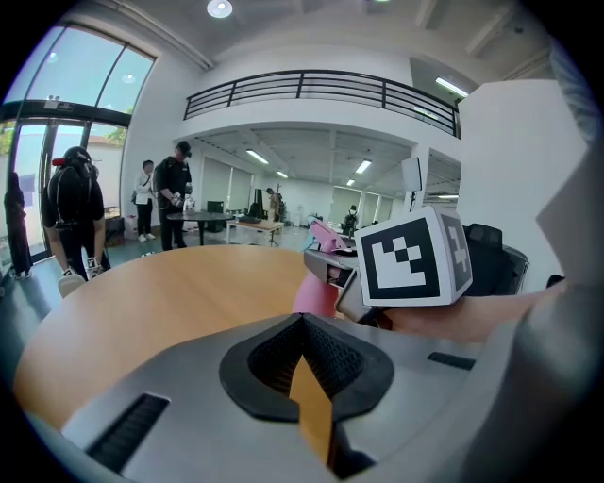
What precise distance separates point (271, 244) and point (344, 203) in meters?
3.409

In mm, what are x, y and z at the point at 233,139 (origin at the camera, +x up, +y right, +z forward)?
(2533, -1645, 2795)

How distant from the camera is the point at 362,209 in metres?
5.138

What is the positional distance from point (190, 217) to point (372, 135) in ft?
8.345

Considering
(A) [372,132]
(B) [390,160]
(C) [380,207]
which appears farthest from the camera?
(C) [380,207]

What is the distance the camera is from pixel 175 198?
1.289 meters

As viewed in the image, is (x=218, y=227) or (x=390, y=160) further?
(x=218, y=227)

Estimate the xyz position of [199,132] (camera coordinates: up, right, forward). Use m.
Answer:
(2.148, -1.966, 1.973)

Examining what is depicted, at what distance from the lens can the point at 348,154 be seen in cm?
287.3

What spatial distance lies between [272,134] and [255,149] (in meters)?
1.095

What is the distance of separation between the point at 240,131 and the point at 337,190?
3.898m

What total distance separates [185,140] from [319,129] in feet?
9.641

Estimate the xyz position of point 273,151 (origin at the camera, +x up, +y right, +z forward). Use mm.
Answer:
(2506, -772, 3427)

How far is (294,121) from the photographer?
1.674 metres

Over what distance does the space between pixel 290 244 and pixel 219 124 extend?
10.172 feet

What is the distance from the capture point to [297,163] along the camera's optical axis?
4.171 metres

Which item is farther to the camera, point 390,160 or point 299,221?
point 299,221

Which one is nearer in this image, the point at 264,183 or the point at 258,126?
the point at 258,126

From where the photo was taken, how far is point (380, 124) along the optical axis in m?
1.464

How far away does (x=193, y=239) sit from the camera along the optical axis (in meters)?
2.626

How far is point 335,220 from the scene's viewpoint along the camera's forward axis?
5422 millimetres

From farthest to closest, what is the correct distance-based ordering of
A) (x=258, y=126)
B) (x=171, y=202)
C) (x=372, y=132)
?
(x=258, y=126) → (x=372, y=132) → (x=171, y=202)

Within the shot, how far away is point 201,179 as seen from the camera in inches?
128.33
